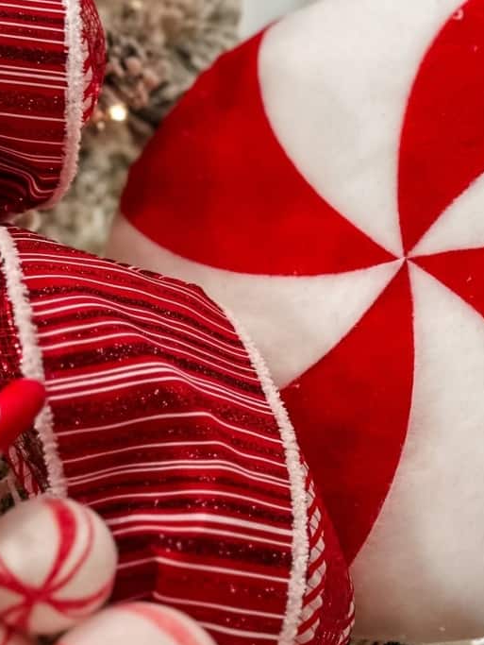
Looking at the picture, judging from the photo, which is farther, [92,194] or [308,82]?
[92,194]

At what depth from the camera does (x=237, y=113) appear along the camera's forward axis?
1.84 ft

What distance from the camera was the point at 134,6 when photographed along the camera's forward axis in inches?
28.2

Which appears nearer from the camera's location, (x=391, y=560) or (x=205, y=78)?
(x=391, y=560)

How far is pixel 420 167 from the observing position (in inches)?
20.5

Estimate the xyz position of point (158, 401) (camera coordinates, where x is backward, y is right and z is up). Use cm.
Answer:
(-40, -3, -3)

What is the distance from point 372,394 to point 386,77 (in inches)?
6.3

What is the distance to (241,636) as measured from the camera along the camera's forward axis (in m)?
0.39

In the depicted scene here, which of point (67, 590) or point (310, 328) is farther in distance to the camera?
point (310, 328)

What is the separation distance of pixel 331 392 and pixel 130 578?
0.15m

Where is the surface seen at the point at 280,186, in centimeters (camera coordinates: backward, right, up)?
(-54, 2, 7)

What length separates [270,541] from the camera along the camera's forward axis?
1.30ft

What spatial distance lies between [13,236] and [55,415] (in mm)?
85

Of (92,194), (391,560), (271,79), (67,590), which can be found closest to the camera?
(67,590)

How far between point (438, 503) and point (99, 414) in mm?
161

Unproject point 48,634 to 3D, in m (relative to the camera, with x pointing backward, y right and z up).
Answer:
(-0.35, -0.06, -0.10)

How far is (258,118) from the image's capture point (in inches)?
21.8

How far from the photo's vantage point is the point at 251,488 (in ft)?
1.32

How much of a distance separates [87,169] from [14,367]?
355mm

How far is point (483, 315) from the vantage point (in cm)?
49

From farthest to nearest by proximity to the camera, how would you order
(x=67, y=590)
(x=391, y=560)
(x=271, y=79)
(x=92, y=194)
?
(x=92, y=194), (x=271, y=79), (x=391, y=560), (x=67, y=590)

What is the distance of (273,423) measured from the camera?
0.43 m

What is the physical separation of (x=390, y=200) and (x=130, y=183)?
0.47 feet
